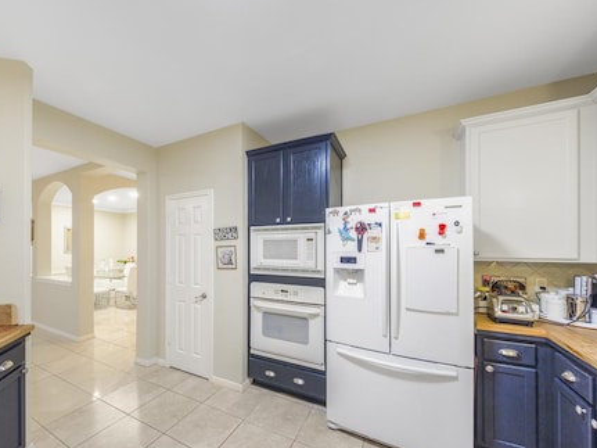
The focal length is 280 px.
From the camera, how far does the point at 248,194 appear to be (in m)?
2.72

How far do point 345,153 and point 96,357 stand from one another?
382 cm

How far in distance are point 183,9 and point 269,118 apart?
52.1 inches

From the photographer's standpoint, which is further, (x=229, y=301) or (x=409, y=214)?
(x=229, y=301)

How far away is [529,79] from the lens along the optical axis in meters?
2.50

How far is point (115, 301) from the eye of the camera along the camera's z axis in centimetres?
589

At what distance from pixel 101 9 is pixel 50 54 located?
2.01 feet

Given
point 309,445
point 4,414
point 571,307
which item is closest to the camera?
point 4,414

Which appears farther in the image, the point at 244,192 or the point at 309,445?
the point at 244,192

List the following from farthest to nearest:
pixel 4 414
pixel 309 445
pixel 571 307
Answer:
pixel 571 307 → pixel 309 445 → pixel 4 414

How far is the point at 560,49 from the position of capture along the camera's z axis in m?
2.18

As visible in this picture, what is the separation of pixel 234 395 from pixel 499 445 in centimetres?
193

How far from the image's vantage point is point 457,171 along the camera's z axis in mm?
2719

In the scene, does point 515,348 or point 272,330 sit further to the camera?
point 272,330

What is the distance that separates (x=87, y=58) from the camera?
1.68 meters

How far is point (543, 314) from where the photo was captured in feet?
7.42

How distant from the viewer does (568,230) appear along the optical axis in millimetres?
2232

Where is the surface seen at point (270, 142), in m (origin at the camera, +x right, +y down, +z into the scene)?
(-0.41, -0.92, 3.29)

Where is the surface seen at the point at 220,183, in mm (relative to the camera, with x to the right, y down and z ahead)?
(-859, -389, 2772)

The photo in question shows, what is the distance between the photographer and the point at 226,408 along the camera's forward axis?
2.19 metres

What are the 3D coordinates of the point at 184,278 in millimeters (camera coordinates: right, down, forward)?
(-1328, 626, 2860)

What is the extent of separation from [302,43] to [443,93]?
1324 mm

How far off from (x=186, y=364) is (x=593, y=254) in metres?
3.45
